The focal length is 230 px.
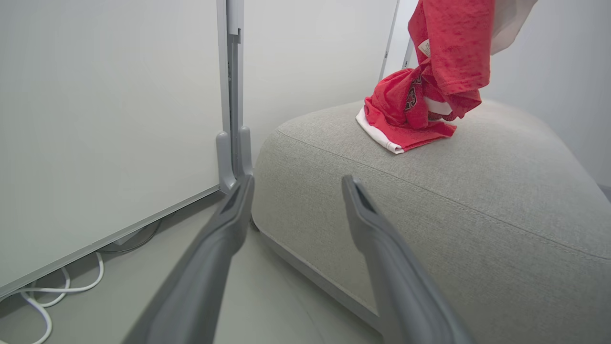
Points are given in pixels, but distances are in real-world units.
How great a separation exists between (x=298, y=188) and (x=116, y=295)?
0.441m

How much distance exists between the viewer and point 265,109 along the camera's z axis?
0.748 m

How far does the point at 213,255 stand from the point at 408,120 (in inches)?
15.08

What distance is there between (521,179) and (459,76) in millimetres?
151

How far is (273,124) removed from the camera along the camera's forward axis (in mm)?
807

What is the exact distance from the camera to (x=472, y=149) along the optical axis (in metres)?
0.339

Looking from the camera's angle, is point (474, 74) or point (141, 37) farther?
point (141, 37)

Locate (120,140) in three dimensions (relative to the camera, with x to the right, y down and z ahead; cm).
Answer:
(-36.2, -4.8, 44.4)

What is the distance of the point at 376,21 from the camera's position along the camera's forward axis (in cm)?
106.0

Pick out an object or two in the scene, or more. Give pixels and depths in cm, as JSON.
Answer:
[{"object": "grey post", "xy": [231, 143], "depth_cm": 69.3}, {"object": "seat", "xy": [429, 200], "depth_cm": 28.0}]

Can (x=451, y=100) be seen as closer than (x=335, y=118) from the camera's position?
Yes

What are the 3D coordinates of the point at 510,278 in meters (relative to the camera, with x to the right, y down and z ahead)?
(0.214, 0.119, 0.232)

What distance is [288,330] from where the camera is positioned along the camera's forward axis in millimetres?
433

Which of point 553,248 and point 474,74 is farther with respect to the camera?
point 474,74

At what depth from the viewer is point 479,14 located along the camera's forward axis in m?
0.256

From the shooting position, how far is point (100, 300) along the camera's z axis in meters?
0.439

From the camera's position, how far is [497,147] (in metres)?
0.355

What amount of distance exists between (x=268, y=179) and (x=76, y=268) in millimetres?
488
